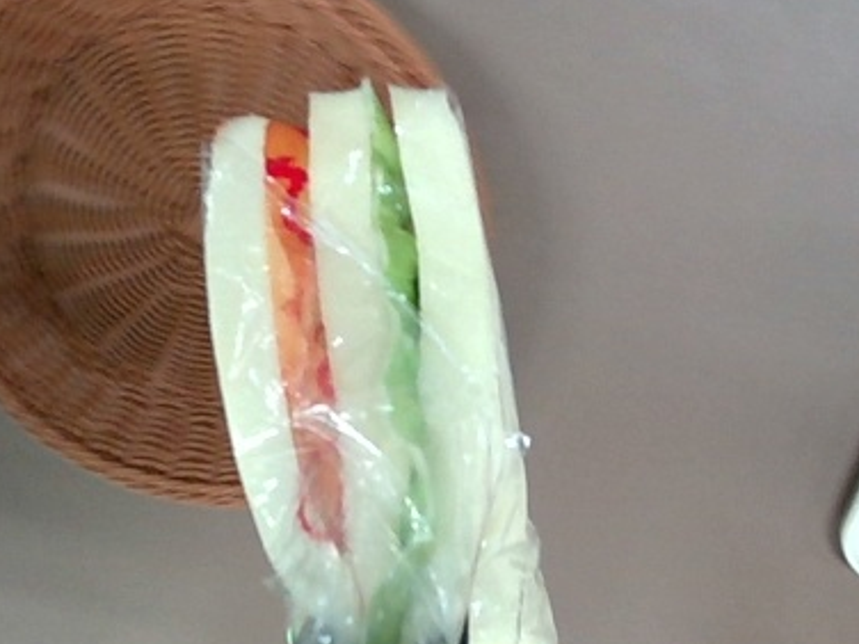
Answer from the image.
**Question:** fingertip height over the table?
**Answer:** The drop is 0.331m.

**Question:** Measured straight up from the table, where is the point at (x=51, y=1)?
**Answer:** Its height is 0.039m.

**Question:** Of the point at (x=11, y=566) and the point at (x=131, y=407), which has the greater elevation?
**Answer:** The point at (x=131, y=407) is higher.

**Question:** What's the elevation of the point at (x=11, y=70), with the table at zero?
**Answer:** Its height is 0.030m.

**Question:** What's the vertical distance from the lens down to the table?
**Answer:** The camera is at 0.467m.

